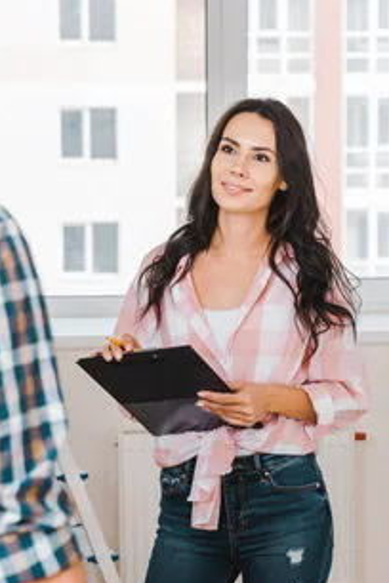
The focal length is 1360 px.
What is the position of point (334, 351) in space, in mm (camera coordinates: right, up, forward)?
(237, -102, 2312)

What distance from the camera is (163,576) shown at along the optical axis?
7.41 feet

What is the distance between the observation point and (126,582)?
3.67 m

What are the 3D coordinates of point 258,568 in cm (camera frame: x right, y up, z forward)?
(10, -45, 221)

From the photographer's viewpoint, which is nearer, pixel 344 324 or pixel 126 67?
pixel 344 324

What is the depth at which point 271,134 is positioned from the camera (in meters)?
2.44

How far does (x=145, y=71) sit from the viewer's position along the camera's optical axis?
3.94 m

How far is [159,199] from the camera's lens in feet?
13.1

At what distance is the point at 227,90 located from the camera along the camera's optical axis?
12.9ft

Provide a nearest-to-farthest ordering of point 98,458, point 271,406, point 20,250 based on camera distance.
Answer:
point 20,250 → point 271,406 → point 98,458

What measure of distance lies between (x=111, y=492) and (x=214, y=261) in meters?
1.49

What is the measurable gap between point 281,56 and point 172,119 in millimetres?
364

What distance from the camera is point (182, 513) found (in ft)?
7.38

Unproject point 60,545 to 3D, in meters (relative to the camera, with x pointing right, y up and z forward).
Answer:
(-0.10, -0.19, 1.02)

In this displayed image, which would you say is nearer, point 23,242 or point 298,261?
point 23,242

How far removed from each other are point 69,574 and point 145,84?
3033 mm

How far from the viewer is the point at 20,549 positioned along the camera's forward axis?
3.30ft

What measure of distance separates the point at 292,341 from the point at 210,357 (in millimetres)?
141

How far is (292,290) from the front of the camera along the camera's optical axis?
7.58 feet

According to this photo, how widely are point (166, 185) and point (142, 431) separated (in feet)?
2.47

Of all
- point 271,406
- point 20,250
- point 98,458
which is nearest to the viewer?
point 20,250

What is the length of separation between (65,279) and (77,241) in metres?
0.12

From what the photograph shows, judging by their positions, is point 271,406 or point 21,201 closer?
point 271,406
